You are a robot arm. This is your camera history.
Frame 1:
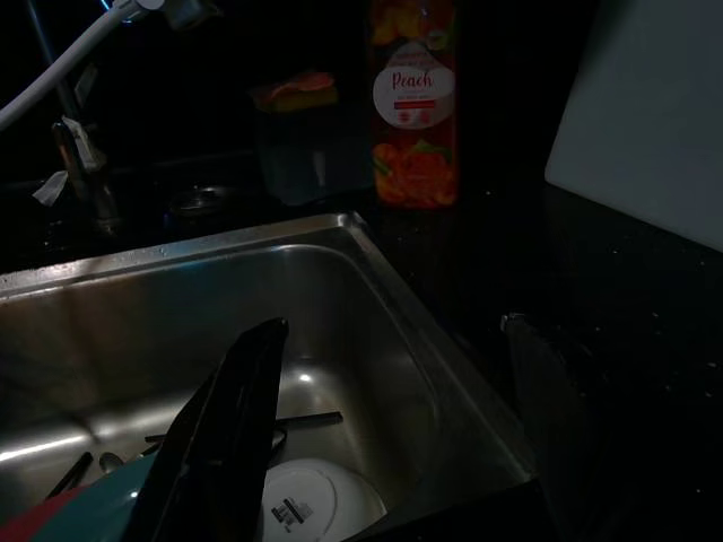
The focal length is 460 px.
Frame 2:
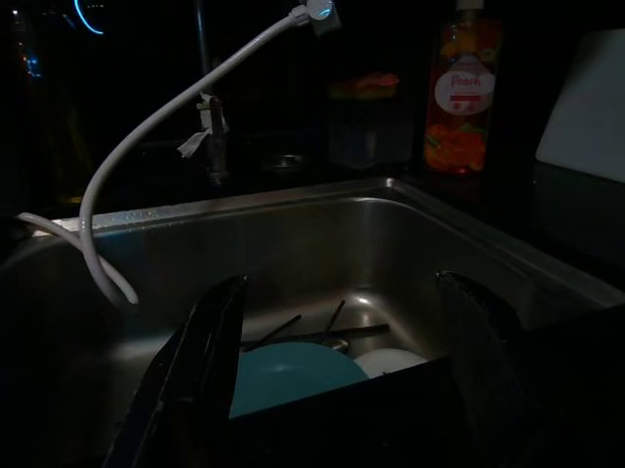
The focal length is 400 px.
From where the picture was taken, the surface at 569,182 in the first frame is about 490 mm away.
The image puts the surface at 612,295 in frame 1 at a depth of 316 mm.
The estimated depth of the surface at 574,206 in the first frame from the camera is 460 mm.
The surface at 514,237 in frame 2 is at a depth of 421 mm.
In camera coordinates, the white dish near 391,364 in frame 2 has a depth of 481 mm.
